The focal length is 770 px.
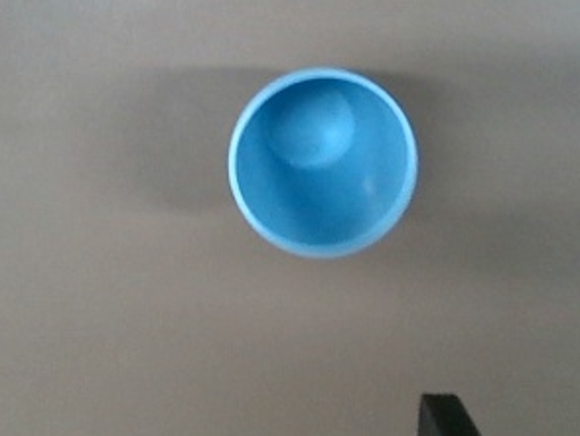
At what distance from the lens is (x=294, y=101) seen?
41.4cm

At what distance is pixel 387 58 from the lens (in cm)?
41.0

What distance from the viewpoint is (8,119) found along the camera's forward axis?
0.41m

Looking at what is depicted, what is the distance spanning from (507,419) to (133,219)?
0.823 feet

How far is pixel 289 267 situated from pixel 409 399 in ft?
0.36

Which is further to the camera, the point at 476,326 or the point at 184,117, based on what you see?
the point at 476,326

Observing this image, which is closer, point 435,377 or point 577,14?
point 577,14

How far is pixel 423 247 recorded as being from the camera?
1.451ft

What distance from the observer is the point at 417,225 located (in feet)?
1.44

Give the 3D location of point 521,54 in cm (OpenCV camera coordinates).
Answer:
(12.4, -8.8, 41.2)

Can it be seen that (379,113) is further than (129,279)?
No

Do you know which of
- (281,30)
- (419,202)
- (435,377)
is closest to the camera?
(281,30)

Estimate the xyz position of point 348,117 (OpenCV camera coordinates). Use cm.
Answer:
(3.1, -5.5, 41.7)

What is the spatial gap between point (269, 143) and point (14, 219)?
5.98 inches

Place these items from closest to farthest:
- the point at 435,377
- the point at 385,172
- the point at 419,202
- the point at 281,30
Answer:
the point at 385,172, the point at 281,30, the point at 419,202, the point at 435,377

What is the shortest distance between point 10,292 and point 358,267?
0.662 feet

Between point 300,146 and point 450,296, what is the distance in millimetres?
124

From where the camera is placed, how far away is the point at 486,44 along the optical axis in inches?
16.13

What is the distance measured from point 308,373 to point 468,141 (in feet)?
0.54

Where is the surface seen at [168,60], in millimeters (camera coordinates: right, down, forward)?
(-66, -86, 406)

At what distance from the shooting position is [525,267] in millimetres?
447

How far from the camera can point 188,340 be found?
45.4cm

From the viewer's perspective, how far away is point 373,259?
0.44 metres
